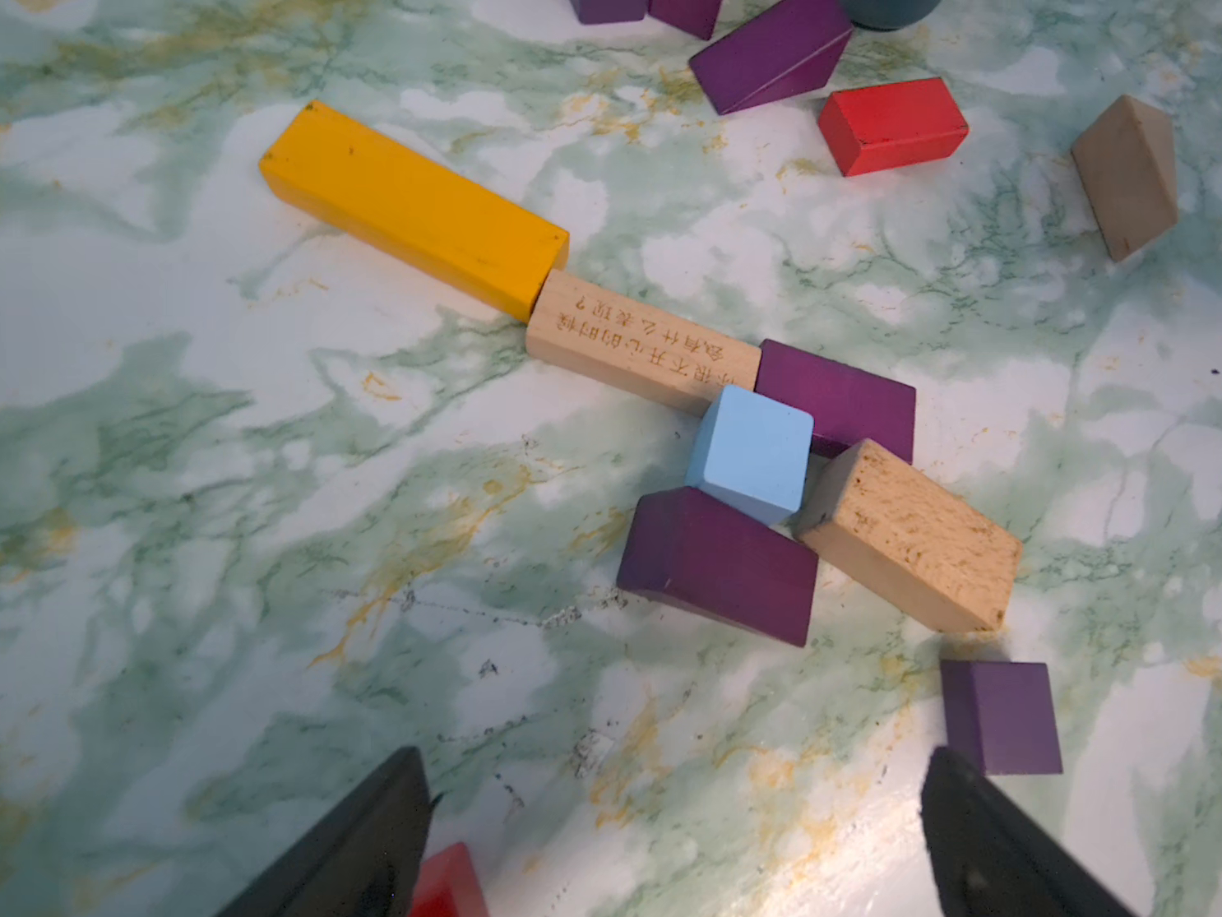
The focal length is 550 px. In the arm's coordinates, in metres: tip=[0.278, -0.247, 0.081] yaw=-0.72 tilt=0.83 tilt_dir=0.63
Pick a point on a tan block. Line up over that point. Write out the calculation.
Tan block: pixel (911, 533)
Going straight down, the gripper lands at: (606, 732)
Gap right in the image ≈ 0.086 m
Gap up in the image ≈ 0.052 m
Image right, in the arm's axes = (cos(yaw), sin(yaw)) = (cos(-0.72), sin(-0.72)) = (0.752, -0.659)
Image up, in the arm's axes = (-sin(yaw), cos(yaw)) = (0.659, 0.752)
Move = gap right × image right + gap up × image up = 0.086 × (0.752, -0.659) + 0.052 × (0.659, 0.752) = (0.099, -0.018) m
Target = tip + move = (0.278, -0.247) + (0.099, -0.018) = (0.377, -0.265) m
Length of the move = √(0.099² + (-0.018)²) = 0.101 m
Lined up before moving (within 0.02 m)? 0.101 ≥ 0.02, so no
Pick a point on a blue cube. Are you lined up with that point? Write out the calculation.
Blue cube: pixel (749, 453)
Going straight down, the gripper lands at: (606, 732)
Gap right in the image ≈ 0.035 m
Gap up in the image ≈ 0.072 m
Image right, in the arm's axes = (cos(yaw), sin(yaw)) = (cos(-0.72), sin(-0.72)) = (0.752, -0.659)
Image up, in the arm's axes = (-sin(yaw), cos(yaw)) = (0.659, 0.752)
Move = gap right × image right + gap up × image up = 0.035 × (0.752, -0.659) + 0.072 × (0.659, 0.752) = (0.074, 0.031) m
Target = tip + move = (0.278, -0.247) + (0.074, 0.031) = (0.352, -0.216) m
Length of the move = √(0.074² + 0.031²) = 0.080 m
Lined up (within 0.02 m)? 0.080 ≥ 0.02, so no
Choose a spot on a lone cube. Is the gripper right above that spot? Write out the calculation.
Lone cube: pixel (1002, 718)
Going straight down, the gripper lands at: (606, 732)
Gap right in the image ≈ 0.121 m
Gap up in the image ≈ 0.003 m
Image right, in the arm's axes = (cos(yaw), sin(yaw)) = (cos(-0.72), sin(-0.72)) = (0.752, -0.659)
Image up, in the arm's axes = (-sin(yaw), cos(yaw)) = (0.659, 0.752)
Move = gap right × image right + gap up × image up = 0.121 × (0.752, -0.659) + 0.003 × (0.659, 0.752) = (0.093, -0.077) m
Target = tip + move = (0.278, -0.247) + (0.093, -0.077) = (0.371, -0.324) m
Length of the move = √(0.093² + (-0.077)²) = 0.121 m
Lined up (within 0.02 m)? 0.121 ≥ 0.02, so no
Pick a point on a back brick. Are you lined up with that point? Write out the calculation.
Back brick: pixel (840, 397)
Going straight down, the gripper lands at: (606, 732)
Gap right in the image ≈ 0.076 m
Gap up in the image ≈ 0.100 m
Image right, in the arm's axes = (cos(yaw), sin(yaw)) = (cos(-0.72), sin(-0.72)) = (0.752, -0.659)
Image up, in the arm's axes = (-sin(yaw), cos(yaw)) = (0.659, 0.752)
Move = gap right × image right + gap up × image up = 0.076 × (0.752, -0.659) + 0.100 × (0.659, 0.752) = (0.123, 0.025) m
Target = tip + move = (0.278, -0.247) + (0.123, 0.025) = (0.401, -0.222) m
Length of the move = √(0.123² + 0.025²) = 0.126 m
Lined up (within 0.02 m)? 0.126 ≥ 0.02, so no
